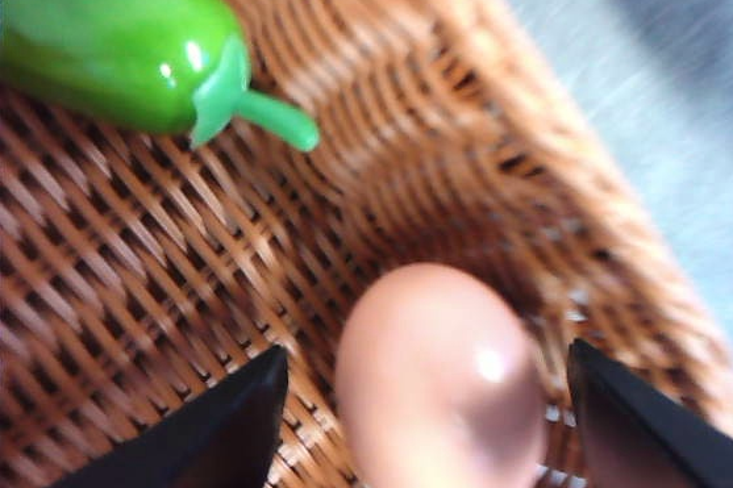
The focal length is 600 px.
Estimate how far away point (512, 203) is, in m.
0.119
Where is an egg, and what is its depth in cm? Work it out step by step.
Location: (438, 391)
Edges: (336, 396), (546, 396)
Size in the image = 546 − 336 = 210 px
Physical size ≈ 4.4 cm
Depth = focal length × physical size ÷ size in the image = 600 × 4.4 ÷ 210 = 12.6 cm
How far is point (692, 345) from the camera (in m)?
0.118
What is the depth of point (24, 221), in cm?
12.3
